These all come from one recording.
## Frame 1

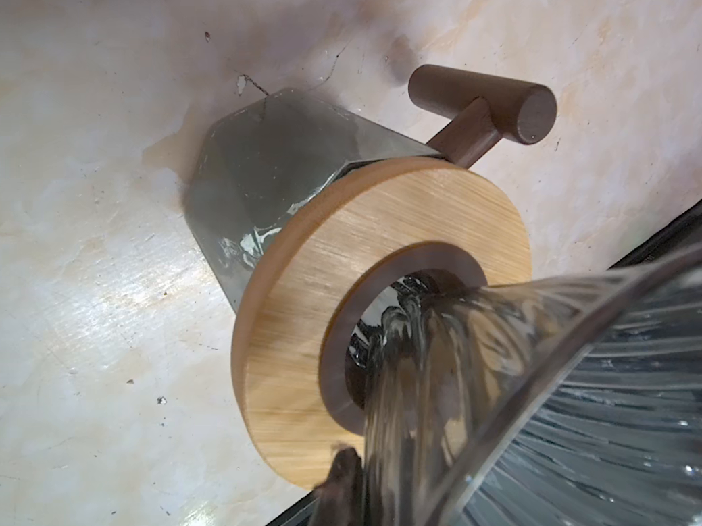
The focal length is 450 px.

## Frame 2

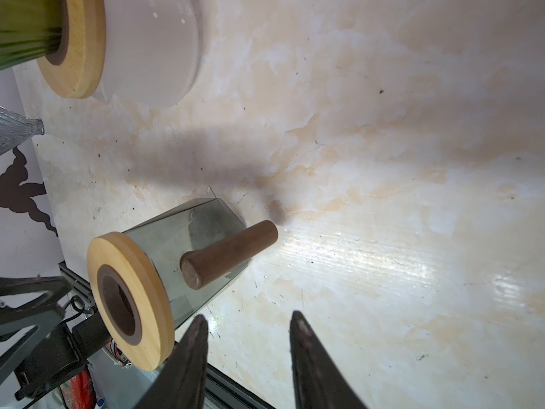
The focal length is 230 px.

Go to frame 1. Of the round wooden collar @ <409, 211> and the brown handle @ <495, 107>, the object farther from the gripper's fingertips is the brown handle.
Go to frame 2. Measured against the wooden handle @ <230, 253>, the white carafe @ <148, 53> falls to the left in the image.
